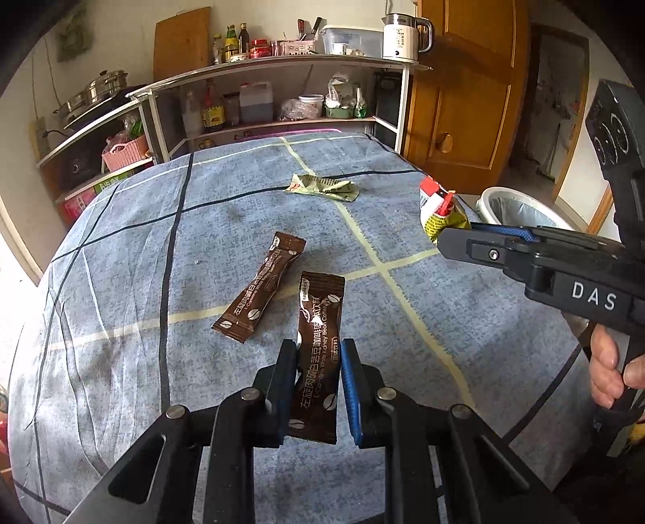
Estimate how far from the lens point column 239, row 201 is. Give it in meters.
0.256 meters
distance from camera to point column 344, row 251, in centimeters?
20.0 centimeters
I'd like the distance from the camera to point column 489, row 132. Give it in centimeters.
99.9 centimeters
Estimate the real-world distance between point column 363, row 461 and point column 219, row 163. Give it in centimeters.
40.7 centimeters
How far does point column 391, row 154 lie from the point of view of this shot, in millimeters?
351 millimeters
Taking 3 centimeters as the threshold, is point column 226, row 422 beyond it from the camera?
Yes
